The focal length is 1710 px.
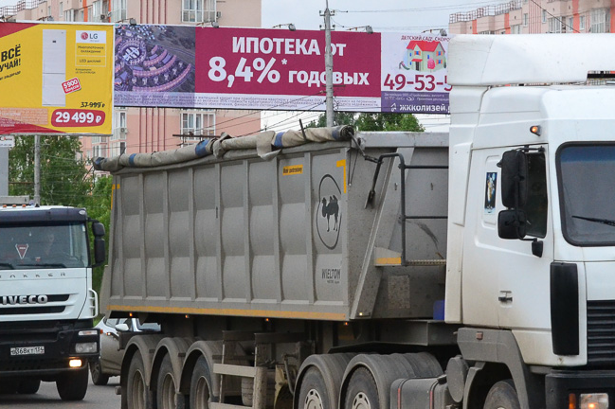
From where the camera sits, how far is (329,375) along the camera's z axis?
14.3 meters

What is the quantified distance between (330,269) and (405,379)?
4.48 ft

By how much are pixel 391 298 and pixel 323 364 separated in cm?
117

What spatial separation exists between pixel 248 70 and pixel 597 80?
113 feet

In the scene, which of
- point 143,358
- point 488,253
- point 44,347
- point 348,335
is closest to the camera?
point 488,253

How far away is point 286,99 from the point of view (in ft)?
155

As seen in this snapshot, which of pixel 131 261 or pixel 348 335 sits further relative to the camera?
pixel 131 261

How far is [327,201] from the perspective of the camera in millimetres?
14267

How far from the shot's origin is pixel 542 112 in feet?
38.7

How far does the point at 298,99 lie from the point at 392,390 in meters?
34.5

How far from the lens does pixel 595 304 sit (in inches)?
444

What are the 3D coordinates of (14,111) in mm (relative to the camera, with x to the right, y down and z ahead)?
(-7547, -2407, 44280)

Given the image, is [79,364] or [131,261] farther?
[79,364]

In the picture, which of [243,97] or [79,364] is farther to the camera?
[243,97]

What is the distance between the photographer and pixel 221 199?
1669 cm

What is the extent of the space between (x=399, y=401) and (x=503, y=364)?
1.37m

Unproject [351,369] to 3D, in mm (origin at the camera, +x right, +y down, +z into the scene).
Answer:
(357, 1356, 13990)

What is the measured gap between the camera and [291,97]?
47.2 metres

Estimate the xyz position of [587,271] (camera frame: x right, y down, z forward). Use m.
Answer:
(1.85, 0.44, 11.28)

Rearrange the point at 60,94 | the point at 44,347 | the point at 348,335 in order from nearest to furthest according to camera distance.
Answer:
the point at 348,335, the point at 44,347, the point at 60,94

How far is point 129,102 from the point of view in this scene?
4539 cm

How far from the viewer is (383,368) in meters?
13.5

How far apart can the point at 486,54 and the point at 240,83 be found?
34030mm
